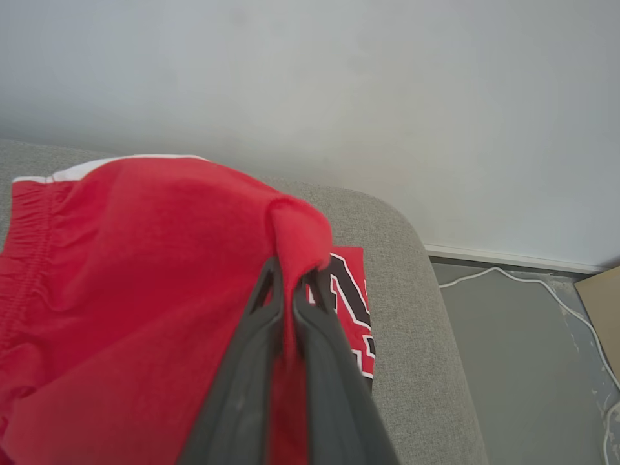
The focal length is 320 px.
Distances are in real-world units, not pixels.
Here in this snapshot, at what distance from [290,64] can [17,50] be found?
0.269 meters

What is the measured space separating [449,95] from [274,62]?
212mm

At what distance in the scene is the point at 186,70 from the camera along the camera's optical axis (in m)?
0.331

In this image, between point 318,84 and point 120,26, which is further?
point 318,84

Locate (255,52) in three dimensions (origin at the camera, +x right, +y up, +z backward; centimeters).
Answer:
(-5.7, 18.6, -32.3)

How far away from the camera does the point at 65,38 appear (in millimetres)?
282

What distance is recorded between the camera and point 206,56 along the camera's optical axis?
0.321m

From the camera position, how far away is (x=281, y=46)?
0.320 m

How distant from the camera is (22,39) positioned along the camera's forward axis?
0.904ft

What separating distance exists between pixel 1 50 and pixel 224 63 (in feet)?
0.704

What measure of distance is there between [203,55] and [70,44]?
0.126 m

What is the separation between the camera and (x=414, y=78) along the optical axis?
360mm

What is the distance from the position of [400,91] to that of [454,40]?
7.3 cm

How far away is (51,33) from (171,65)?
10.8 centimetres

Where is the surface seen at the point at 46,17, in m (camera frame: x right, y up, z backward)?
(-0.237, 0.194, -0.263)

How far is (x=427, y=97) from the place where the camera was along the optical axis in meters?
0.383

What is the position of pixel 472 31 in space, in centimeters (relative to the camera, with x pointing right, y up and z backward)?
(16.2, 20.1, -31.5)

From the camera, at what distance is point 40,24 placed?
267mm

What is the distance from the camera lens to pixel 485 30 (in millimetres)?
315
